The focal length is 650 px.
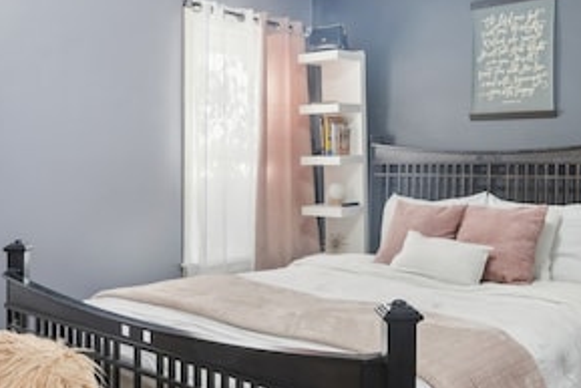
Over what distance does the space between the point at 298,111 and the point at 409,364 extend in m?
2.94

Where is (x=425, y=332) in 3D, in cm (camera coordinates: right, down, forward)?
(44, 45, 211)

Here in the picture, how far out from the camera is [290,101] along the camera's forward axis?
4.13m

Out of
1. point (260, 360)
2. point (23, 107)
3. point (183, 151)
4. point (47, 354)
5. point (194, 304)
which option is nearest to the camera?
point (47, 354)

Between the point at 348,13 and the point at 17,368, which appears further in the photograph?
the point at 348,13

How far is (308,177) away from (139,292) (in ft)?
6.20

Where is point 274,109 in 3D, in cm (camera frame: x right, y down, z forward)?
(-10, -53, 404)

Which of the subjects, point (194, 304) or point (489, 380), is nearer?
point (489, 380)

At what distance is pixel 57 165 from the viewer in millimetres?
3154

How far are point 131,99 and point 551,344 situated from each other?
7.69ft

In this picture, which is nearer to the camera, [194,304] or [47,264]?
[194,304]

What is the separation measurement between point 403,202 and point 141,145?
1450 mm

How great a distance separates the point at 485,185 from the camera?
12.0 ft

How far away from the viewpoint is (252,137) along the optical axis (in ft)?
12.9

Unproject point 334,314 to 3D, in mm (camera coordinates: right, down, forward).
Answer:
(157, 422, 2299)

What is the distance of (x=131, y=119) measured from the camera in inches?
136

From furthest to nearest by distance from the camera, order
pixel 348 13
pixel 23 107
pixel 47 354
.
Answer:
pixel 348 13, pixel 23 107, pixel 47 354

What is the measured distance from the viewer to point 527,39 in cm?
355

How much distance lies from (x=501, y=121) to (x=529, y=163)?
33 cm

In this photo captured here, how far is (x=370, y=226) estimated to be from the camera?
420cm

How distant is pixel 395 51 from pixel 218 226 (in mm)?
1585

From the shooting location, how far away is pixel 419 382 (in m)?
1.69

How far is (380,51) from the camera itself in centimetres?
421
